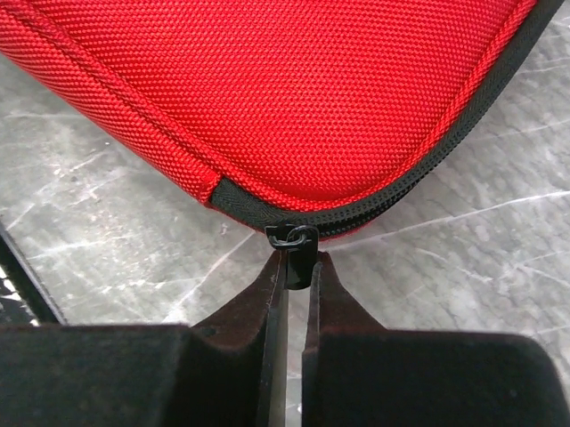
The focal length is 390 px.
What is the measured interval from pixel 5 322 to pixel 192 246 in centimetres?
9.6

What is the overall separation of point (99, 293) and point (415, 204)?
0.171 meters

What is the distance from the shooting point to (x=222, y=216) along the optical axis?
0.677 feet

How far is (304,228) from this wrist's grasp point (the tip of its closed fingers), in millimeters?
37

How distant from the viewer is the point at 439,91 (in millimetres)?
119

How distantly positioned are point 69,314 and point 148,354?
0.197m

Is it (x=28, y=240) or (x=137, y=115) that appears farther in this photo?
(x=28, y=240)

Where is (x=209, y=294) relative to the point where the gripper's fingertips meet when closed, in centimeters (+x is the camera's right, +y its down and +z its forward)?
(-4.5, 2.4, 5.4)

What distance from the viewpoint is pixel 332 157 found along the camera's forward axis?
0.384 feet

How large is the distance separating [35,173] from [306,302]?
0.586 ft

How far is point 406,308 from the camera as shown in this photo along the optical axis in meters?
0.204

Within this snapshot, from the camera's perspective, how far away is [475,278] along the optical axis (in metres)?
0.206

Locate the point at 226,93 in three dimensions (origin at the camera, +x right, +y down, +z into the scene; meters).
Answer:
(-0.018, -0.037, 0.122)

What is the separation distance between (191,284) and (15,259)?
8.7 cm

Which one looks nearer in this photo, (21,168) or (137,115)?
(137,115)

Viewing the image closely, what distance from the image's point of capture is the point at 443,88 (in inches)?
4.68

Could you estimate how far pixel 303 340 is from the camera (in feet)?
0.126

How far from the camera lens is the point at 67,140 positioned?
8.17 inches

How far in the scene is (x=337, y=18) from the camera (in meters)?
0.122

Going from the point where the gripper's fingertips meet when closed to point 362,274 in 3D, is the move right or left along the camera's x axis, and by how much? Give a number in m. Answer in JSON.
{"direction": "right", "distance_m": 0.034}

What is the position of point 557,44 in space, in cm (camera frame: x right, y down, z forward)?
(16.4, -10.2, 21.7)

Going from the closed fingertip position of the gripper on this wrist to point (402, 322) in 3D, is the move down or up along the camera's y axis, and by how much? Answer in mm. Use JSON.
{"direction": "down", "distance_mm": 41}

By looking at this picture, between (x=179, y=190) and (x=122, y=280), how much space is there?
2.11 inches

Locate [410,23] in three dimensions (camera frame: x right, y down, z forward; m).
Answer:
(0.040, -0.060, 0.118)

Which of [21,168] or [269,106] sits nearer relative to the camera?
[269,106]
